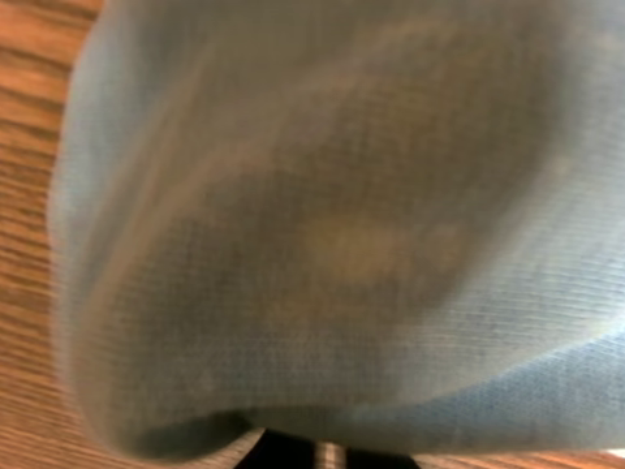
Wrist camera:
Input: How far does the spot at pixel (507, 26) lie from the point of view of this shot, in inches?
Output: 2.9 in.
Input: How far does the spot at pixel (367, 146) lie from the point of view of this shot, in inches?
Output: 3.2 in.
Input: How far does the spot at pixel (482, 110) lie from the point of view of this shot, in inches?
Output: 3.1 in.
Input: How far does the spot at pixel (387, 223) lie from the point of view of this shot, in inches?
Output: 3.4 in.
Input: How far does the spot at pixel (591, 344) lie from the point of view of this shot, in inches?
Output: 3.7 in.
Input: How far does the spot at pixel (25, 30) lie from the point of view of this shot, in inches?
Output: 2.9 in.
